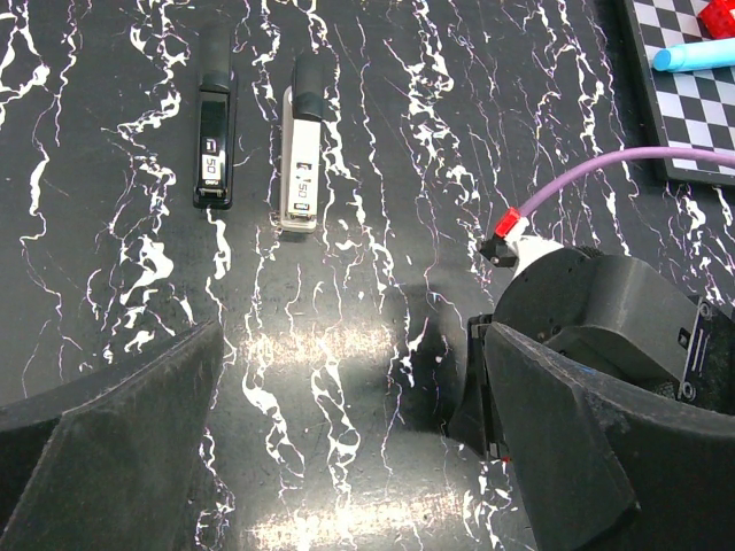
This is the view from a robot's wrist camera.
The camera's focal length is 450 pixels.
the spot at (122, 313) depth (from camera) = 347 millimetres
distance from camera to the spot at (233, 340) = 363 millimetres
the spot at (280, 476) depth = 344 millimetres
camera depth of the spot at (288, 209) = 373 millimetres
